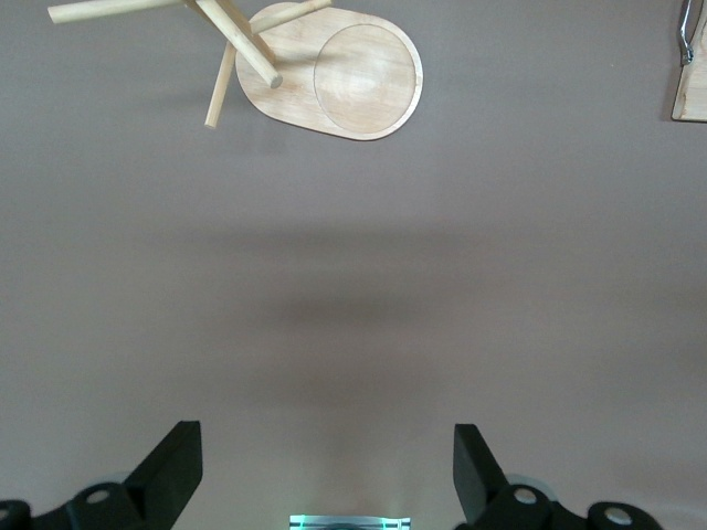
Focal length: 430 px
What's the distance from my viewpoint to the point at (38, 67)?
about 49.0 cm
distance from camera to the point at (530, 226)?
about 55.2 cm
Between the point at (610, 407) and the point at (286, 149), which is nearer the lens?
the point at (286, 149)
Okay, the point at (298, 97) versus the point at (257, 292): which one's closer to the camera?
the point at (298, 97)
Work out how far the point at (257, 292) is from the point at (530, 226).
about 36.8 cm
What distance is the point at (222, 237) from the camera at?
about 55.1 cm
